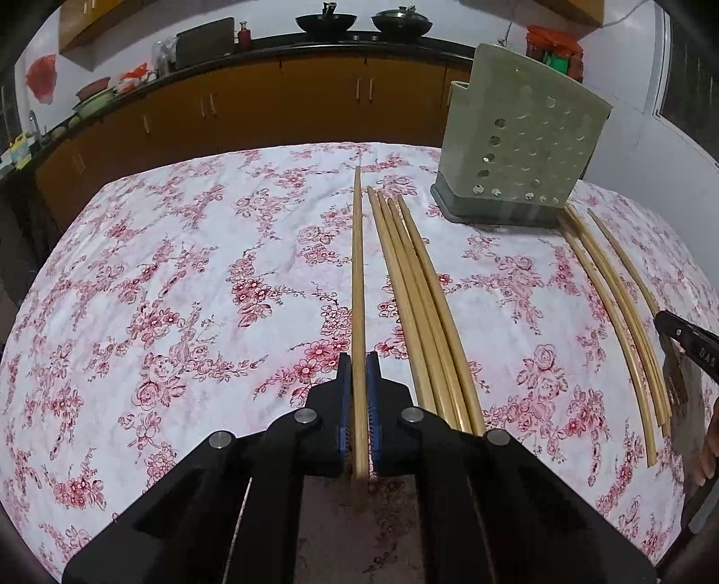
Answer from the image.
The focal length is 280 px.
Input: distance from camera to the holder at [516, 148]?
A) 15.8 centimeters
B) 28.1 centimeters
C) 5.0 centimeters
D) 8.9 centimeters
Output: A)
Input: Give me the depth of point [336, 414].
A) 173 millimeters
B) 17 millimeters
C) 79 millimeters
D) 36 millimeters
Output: C)
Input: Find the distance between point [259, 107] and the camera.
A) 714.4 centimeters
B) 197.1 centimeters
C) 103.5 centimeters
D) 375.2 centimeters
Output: C)
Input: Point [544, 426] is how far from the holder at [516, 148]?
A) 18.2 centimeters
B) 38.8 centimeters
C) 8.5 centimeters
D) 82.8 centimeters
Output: A)
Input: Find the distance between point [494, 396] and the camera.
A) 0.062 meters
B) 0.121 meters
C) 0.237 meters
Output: B)
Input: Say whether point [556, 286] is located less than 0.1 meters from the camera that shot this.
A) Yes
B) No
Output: B)
